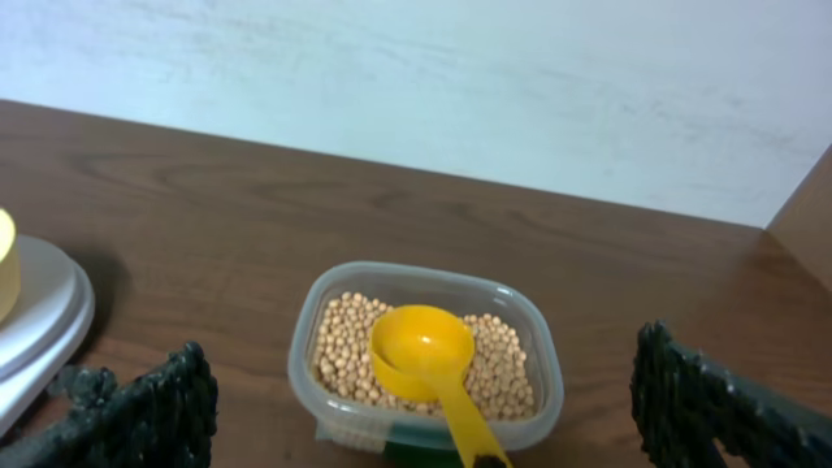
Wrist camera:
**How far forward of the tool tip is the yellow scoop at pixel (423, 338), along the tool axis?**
15.5 centimeters

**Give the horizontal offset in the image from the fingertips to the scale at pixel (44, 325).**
22.9 centimeters left

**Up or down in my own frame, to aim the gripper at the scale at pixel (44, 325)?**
down

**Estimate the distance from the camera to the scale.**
25.9 centimeters

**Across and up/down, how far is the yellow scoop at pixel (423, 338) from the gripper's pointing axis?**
0.7 centimeters right, 11.1 centimeters down

